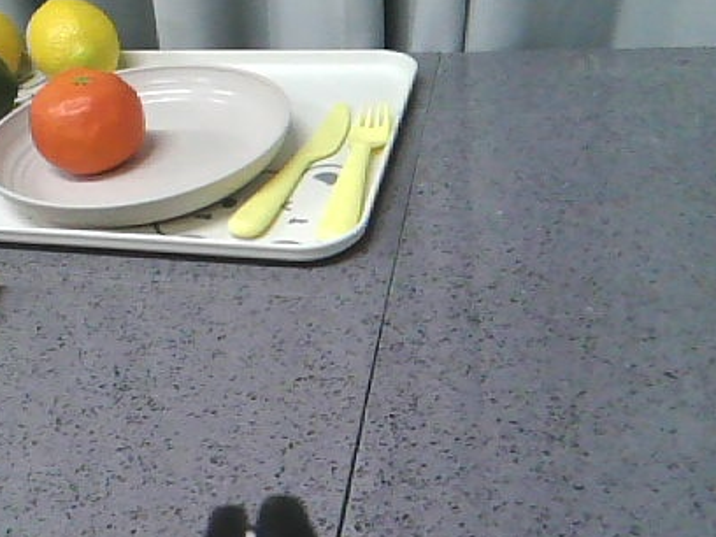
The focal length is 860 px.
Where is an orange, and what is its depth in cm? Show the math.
Position in the image: (86, 113)
Edge pixels: (30, 121), (144, 121)
Apparent span = 144 − 30 = 114 px
Physical span ≈ 7.0 cm
Depth = focal length × physical span / apparent span = 860 × 7.0 / 114 = 52.8 cm
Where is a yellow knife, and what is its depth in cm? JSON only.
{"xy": [253, 218], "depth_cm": 48.7}
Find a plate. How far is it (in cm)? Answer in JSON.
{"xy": [218, 121], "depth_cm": 59.9}
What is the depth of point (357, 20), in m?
0.67
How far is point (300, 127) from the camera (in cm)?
59.0
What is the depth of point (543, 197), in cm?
49.2
